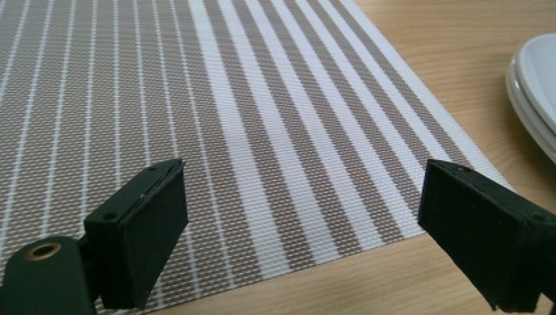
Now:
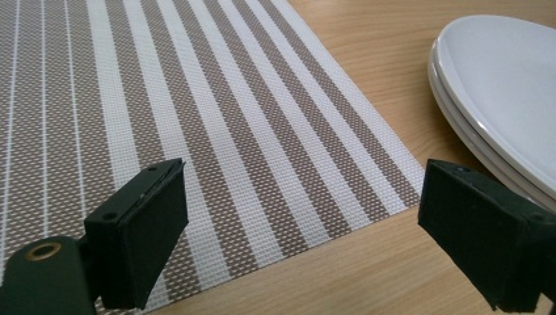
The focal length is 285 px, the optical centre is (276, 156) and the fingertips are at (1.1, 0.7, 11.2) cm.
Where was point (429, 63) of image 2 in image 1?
[507, 77]
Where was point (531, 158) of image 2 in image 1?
out of view
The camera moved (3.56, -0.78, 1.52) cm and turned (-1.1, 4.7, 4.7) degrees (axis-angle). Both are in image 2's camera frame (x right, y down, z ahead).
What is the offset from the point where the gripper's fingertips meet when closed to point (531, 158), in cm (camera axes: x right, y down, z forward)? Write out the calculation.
In image 1: out of view, so can't triangulate
Estimated depth: about 16.1 cm
Right of the camera: about 14.6 cm
Down from the camera: about 0.1 cm
Offset = (right, down, depth) - fingertips = (14.6, 0.1, 16.1) - (1.1, 0.7, 11.2) = (13.5, -0.6, 4.9) cm
Between the fingers? no
